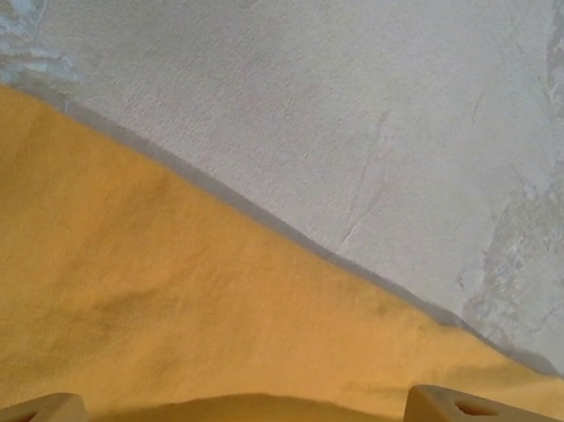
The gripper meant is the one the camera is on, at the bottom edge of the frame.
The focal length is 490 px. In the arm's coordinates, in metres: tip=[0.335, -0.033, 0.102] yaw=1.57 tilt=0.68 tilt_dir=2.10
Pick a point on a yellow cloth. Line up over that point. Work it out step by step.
Yellow cloth: at (25, 259)
Where the gripper would land: (103, 311)
Gap right in the image ~ -0.022 m
Gap up in the image ~ 0.019 m
Image right, in the arm's axes = (cos(yaw), sin(yaw)) = (cos(1.57), sin(1.57)) = (0.001, 1.000)
Image up, in the arm's axes = (-sin(yaw), cos(yaw)) = (-1.000, 0.001)
Move = gap right * image right + gap up * image up = -0.022 * (0.001, 1.000) + 0.019 * (-1.000, 0.001) = (-0.019, -0.022) m
New position = tip + move = (0.335, -0.033) + (-0.019, -0.022) = (0.316, -0.055) m
Distance to move = sqrt((-0.019)**2 + (-0.022)**2) = 0.029 m
Lined up before the move (within 0.02 m)? 0.029 >= 0.02, so no
